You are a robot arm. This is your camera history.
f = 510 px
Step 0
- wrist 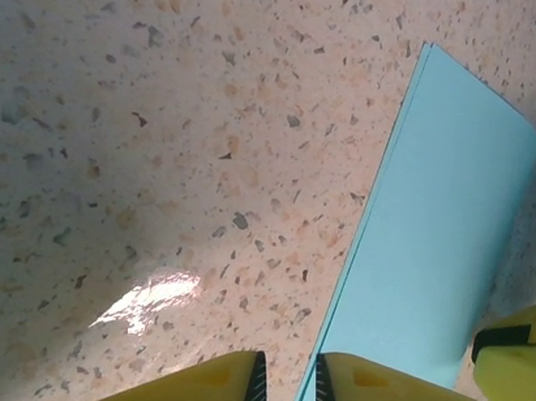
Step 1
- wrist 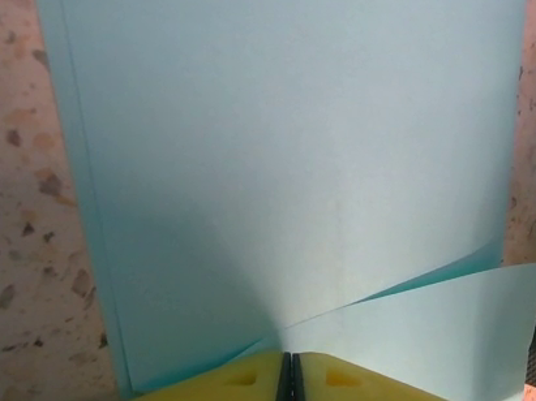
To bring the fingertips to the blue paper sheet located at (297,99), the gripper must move 1 mm to the right, 48 mm up and 12 mm forward.
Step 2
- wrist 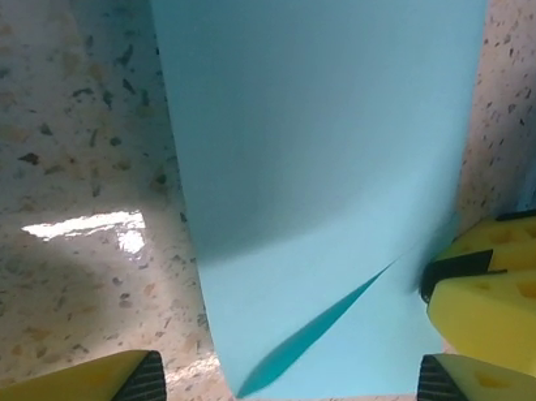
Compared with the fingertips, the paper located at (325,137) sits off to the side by 7 mm to the right.
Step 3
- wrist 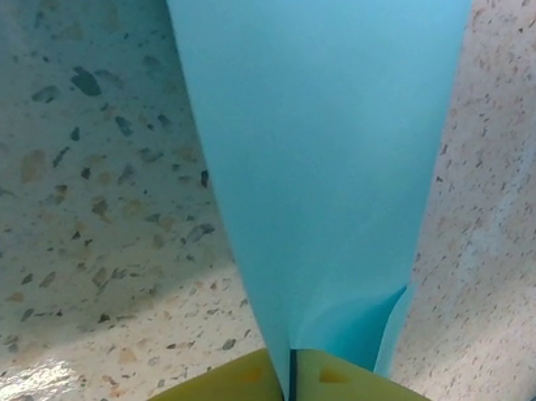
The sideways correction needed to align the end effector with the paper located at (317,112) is 5 mm to the right.
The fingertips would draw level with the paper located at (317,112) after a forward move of 35 mm.
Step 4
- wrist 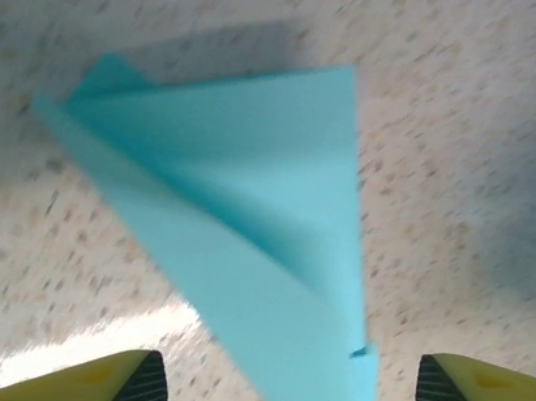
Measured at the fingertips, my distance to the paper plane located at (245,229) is 68 mm.
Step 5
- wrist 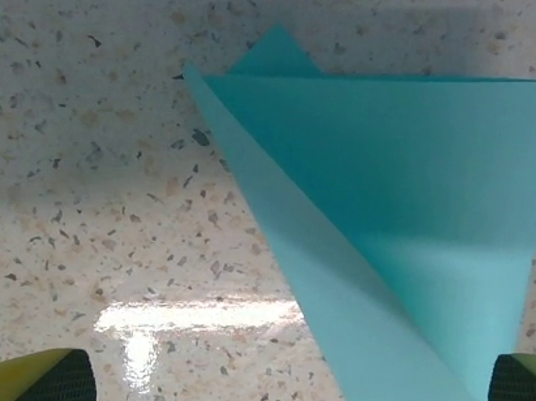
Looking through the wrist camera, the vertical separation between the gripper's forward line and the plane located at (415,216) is 10 mm up.
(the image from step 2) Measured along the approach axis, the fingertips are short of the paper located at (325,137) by 40 mm.
